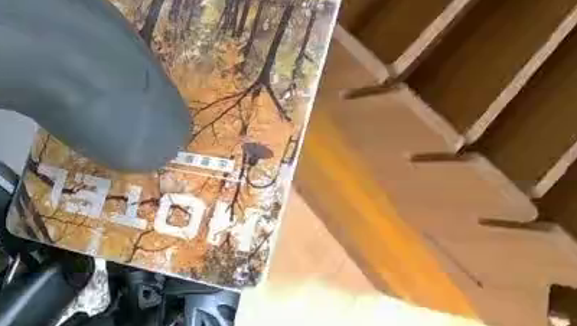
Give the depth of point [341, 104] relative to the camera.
Close to 19 cm.
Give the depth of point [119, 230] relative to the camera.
Close to 12 cm.
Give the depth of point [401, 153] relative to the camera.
Close to 19 cm.
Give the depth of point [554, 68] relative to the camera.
Close to 22 cm.
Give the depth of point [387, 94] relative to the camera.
Close to 17 cm.
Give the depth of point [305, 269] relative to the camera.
Close to 26 cm.
